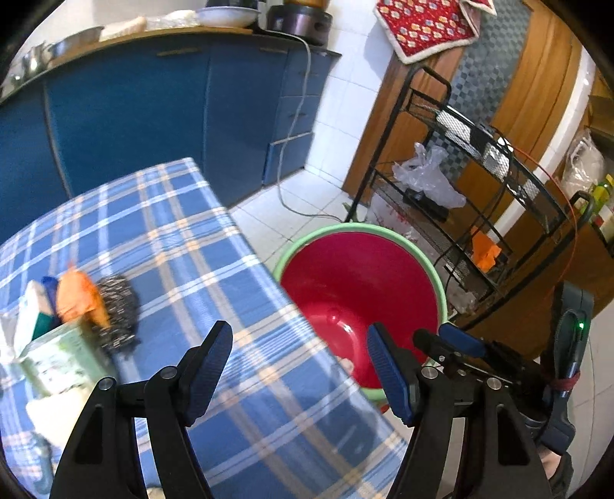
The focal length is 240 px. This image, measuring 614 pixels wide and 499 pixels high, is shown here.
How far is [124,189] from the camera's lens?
26.8 centimetres

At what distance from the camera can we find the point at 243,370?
6.77 inches

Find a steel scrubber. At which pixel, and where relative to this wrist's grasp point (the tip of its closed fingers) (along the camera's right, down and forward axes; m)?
(119,311), offset (-0.145, 0.004, 0.013)

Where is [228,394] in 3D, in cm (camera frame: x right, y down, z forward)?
(-5.7, 10.3, 15.7)

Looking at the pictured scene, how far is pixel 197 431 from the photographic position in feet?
0.432

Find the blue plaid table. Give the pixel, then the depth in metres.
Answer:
(173,238), 0.236 metres

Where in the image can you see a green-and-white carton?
(61,357)

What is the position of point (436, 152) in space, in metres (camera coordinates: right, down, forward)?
(0.290, -0.237, 0.409)

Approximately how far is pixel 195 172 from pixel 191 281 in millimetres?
197

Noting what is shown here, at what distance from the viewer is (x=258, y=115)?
80.8cm

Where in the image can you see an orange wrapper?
[79, 296]

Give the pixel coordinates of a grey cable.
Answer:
(289,134)

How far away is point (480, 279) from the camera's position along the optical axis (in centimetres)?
35.5

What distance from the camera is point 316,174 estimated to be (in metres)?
1.431

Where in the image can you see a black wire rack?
[480, 173]

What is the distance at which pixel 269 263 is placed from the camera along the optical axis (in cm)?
95.3

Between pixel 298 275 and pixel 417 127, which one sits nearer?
pixel 298 275

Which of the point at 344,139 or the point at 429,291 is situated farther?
the point at 344,139

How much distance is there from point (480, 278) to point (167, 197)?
0.540 metres

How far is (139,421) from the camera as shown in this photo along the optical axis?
0.121m

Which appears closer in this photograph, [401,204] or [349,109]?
[401,204]

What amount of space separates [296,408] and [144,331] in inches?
5.71

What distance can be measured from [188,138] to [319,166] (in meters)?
0.929
